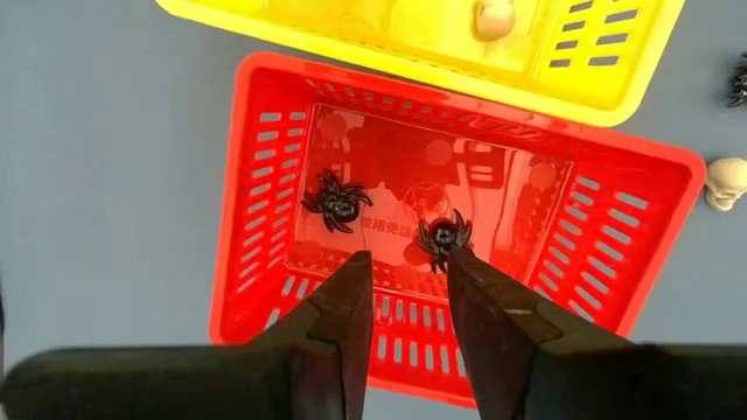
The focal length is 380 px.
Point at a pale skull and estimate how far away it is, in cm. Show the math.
Position in the image: (496, 18)
Endpoints: (474, 21), (514, 21)
Size in the image = 514 - 474 = 40 px
True size ~ 1.5 cm
Depth = focal length * true size / size in the image = 380 * 1.5 / 40 = 14.2 cm
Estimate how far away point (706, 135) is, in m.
0.17
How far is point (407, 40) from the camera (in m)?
0.17
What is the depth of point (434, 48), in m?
0.17
